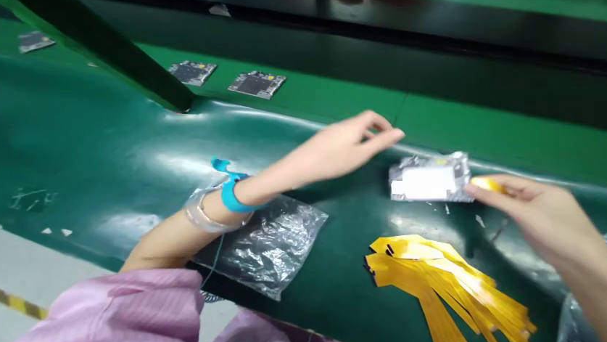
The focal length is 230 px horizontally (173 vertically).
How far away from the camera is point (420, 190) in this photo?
10.38 inches

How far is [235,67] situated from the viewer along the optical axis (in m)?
0.462

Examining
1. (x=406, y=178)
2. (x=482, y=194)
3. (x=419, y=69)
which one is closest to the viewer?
(x=482, y=194)

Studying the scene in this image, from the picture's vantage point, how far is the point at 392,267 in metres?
0.292

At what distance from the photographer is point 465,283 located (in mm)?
267

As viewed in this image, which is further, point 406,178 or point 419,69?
point 419,69

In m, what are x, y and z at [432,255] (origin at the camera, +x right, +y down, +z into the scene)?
(0.166, 0.143, 0.284)

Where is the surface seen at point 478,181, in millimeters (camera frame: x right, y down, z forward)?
(203, 17, 236)

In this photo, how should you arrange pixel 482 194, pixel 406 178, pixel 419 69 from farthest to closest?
pixel 419 69
pixel 406 178
pixel 482 194

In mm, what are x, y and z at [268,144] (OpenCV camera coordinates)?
(-54, -59, 377)

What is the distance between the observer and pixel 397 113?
1.172ft

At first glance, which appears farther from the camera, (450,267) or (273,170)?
(450,267)

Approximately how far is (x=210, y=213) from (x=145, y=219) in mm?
192

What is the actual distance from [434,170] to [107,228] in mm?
479

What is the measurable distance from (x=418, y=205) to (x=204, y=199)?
0.267 meters

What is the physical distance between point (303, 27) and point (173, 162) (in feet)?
1.475

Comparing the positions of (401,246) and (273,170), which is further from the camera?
(401,246)

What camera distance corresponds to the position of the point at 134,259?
0.984ft

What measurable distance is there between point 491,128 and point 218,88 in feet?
1.653

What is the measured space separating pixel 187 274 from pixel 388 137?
27.4 centimetres

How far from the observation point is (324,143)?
0.742ft

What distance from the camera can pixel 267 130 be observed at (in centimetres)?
38.3

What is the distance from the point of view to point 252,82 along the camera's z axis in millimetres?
432
